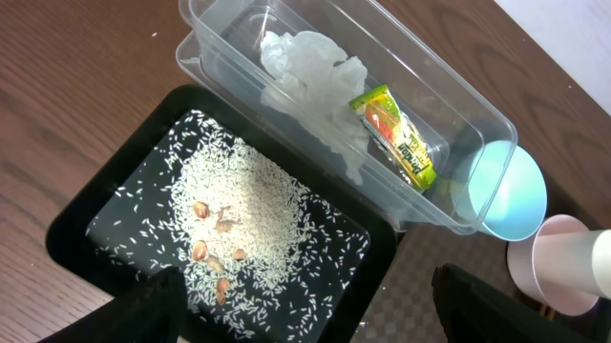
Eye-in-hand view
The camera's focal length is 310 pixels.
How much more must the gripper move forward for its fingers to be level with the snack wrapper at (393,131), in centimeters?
Moving straight along its axis, the tool tip reaches the level of the snack wrapper at (393,131) after 27.5 centimeters.
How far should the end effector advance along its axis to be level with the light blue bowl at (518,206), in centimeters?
Projected onto the approach axis, the distance from the fingertips to the light blue bowl at (518,206) comes to 26.7 centimeters.
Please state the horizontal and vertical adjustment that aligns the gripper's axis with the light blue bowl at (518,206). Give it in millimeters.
To line the gripper up with the light blue bowl at (518,206) in its own frame, it should move 273 millimeters to the right and 142 millimeters down.
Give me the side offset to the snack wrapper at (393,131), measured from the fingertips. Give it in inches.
Relative to the jaws, the side-to-side position of the snack wrapper at (393,131) is 3.9 inches to the right.
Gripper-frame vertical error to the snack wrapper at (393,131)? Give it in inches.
The TCP, moving up or down in the gripper's own frame to center on the snack wrapper at (393,131), needs to go 1.8 inches down.
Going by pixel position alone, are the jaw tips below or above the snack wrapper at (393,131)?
The jaw tips appear below the snack wrapper at (393,131) in the image.
